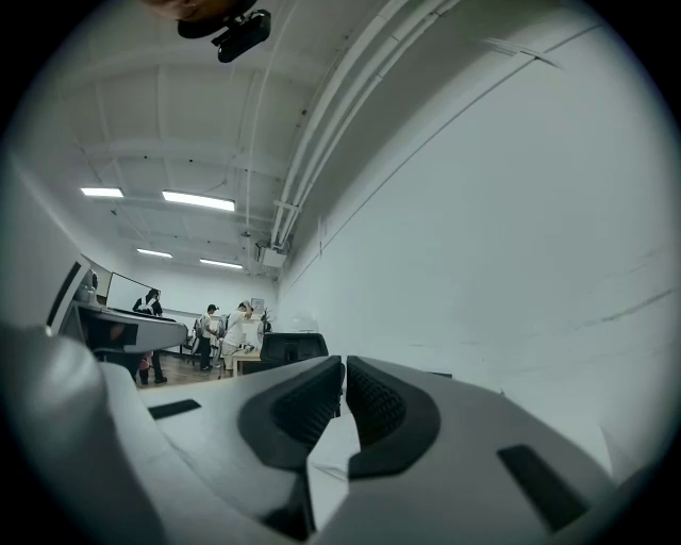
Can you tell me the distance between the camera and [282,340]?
708mm

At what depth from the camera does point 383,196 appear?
110.4 cm

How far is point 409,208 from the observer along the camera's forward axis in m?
0.874

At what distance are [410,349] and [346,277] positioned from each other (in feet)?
2.752

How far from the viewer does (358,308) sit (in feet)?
3.901

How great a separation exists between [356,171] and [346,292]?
1.274 m

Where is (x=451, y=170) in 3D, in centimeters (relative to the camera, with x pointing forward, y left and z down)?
(63.0, -54.4, -52.4)

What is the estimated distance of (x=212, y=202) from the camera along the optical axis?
1.927m

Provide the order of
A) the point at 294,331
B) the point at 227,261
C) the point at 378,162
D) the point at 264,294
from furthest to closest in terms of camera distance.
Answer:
the point at 264,294 → the point at 227,261 → the point at 294,331 → the point at 378,162

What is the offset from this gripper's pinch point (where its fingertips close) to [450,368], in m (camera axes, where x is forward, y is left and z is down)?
(0.416, -0.441, 0.323)

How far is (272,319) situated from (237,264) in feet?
7.425

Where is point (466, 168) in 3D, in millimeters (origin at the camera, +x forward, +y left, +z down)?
(557, -576, -498)

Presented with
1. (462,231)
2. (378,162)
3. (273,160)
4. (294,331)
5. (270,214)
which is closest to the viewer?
(462,231)

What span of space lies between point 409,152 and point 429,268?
32.75 inches

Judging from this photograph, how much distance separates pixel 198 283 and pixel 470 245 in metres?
6.810

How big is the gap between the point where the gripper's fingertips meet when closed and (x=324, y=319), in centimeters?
169.0

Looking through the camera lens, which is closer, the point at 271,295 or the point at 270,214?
the point at 270,214

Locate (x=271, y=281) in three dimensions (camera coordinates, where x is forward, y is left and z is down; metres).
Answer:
(5.865, 2.718, 0.231)

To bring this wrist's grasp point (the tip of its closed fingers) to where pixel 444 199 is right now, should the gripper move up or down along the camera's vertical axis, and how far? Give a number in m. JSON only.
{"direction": "up", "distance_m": 0.425}

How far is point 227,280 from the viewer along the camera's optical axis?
5.037m

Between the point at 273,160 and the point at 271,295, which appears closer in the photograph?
the point at 273,160

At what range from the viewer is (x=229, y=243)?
13.821ft

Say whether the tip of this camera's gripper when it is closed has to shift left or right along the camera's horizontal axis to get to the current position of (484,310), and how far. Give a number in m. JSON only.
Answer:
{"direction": "right", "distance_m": 0.520}

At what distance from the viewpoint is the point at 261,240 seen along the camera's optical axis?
365.3 centimetres

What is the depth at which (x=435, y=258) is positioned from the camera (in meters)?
0.690

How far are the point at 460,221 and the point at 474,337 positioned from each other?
0.481m

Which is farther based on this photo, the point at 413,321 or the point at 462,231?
the point at 413,321
